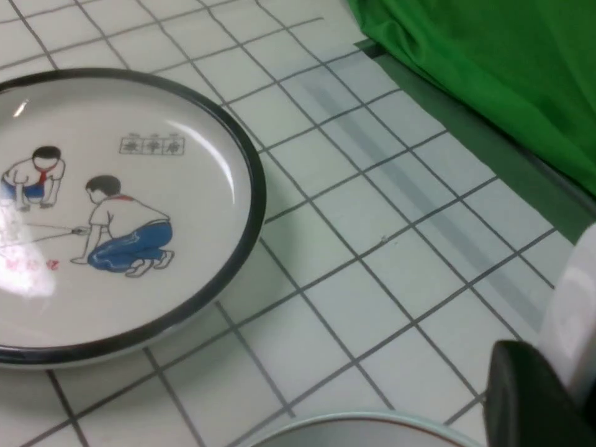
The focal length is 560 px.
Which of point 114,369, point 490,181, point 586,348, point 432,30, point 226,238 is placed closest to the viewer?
point 586,348

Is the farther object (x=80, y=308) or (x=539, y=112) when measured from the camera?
(x=539, y=112)

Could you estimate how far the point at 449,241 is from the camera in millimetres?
322

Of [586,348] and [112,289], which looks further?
[112,289]

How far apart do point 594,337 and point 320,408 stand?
182 mm

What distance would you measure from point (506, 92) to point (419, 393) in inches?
8.44

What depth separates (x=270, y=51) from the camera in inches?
16.36

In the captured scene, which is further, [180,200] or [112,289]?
[180,200]

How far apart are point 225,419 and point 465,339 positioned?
126 millimetres

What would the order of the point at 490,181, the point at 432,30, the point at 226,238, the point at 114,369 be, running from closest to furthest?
the point at 114,369, the point at 226,238, the point at 490,181, the point at 432,30

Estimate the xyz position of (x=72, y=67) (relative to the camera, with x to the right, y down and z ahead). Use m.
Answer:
(-0.148, -0.103, 0.389)

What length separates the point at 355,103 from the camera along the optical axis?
1.270ft

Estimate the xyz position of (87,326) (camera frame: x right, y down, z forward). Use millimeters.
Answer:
(-96, 47, 267)

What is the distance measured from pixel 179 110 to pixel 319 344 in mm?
170

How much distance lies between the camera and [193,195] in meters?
0.322

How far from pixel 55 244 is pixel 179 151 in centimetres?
8.6

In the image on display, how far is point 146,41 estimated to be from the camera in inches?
16.21

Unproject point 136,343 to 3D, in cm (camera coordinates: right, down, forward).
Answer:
(-7.0, 5.2, 25.1)

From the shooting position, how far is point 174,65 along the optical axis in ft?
1.309

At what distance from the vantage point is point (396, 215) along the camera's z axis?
331mm

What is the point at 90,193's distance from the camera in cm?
32.0

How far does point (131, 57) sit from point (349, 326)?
245mm

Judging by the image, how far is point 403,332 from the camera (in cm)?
28.6
